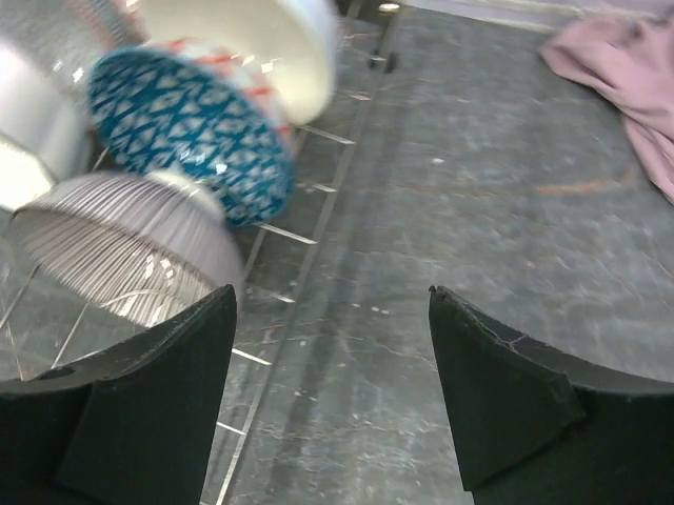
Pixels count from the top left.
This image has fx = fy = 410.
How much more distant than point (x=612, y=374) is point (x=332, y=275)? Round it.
~22 cm
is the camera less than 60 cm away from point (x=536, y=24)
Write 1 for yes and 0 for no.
1
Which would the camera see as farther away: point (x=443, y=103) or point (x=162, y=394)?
Point (x=443, y=103)
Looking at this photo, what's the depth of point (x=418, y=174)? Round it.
~33 cm
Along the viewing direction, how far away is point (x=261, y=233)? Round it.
~30 cm
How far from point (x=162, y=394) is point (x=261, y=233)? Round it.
~22 cm
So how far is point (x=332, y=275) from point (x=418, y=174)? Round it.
~11 cm
